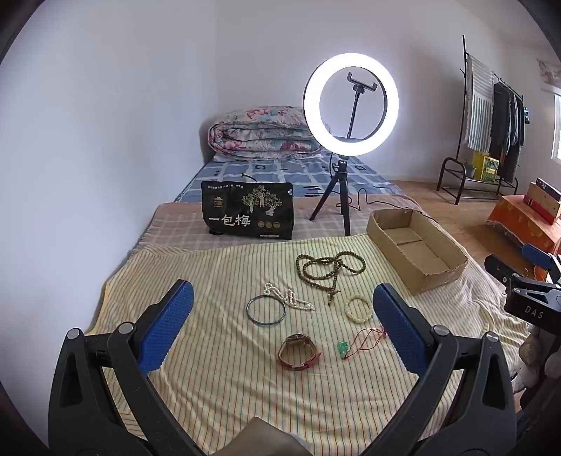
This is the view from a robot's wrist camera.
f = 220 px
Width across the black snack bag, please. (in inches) 5.4 inches.
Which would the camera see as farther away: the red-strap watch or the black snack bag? The black snack bag.
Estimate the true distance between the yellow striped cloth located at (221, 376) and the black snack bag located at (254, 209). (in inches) 15.1 inches.
